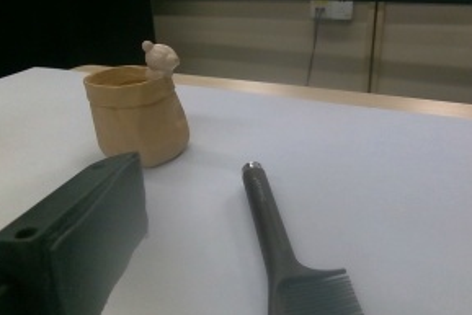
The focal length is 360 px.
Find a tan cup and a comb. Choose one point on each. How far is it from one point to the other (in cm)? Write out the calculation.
Tan cup: at (139, 118), depth ≈ 30.0 cm
Comb: at (314, 309), depth ≈ 18.1 cm
Offset in the image plane ≈ 17.3 cm
Depth offset = 30.0 - 18.1 = 11.9 cm
Total distance = √(offset in the image plane² + depth offset²) = √(17.3² + 11.9²) = 21.0 cm
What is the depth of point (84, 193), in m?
0.069
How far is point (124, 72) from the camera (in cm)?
34.8
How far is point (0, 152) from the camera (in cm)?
35.8
